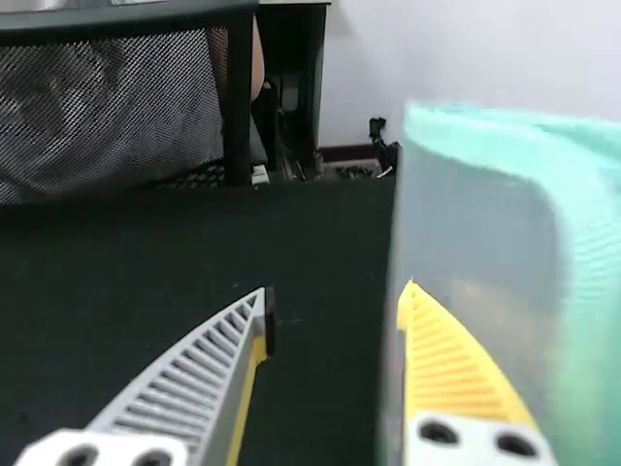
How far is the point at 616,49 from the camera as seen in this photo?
2.657 feet

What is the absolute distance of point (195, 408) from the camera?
0.081 metres

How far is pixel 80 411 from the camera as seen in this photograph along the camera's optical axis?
283 millimetres

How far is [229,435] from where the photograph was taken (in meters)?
0.087

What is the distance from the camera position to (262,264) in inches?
15.50

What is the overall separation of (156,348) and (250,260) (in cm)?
11.2

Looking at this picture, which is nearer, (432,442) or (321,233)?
(432,442)

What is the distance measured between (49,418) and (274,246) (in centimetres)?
21.6

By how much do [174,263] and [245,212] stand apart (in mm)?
96

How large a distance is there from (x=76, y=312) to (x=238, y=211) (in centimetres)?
17.6

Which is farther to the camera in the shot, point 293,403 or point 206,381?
point 293,403

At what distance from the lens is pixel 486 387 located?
0.287 feet

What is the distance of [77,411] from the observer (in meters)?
0.283

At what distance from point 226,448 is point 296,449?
205mm

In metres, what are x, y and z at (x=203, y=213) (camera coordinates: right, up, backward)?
(-0.099, 0.014, -0.450)

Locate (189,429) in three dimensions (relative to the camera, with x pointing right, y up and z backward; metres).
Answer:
(-0.019, -0.035, -0.076)

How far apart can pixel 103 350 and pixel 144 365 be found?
1.36 inches

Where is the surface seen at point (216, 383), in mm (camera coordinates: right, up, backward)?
(-16, -31, -88)

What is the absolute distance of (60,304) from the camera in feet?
1.154

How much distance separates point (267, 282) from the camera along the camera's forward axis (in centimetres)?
37.6

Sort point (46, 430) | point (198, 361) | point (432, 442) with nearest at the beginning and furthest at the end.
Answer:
point (432, 442), point (198, 361), point (46, 430)

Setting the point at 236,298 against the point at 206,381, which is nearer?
the point at 206,381

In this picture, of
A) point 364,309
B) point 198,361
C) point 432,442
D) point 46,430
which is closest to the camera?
point 432,442
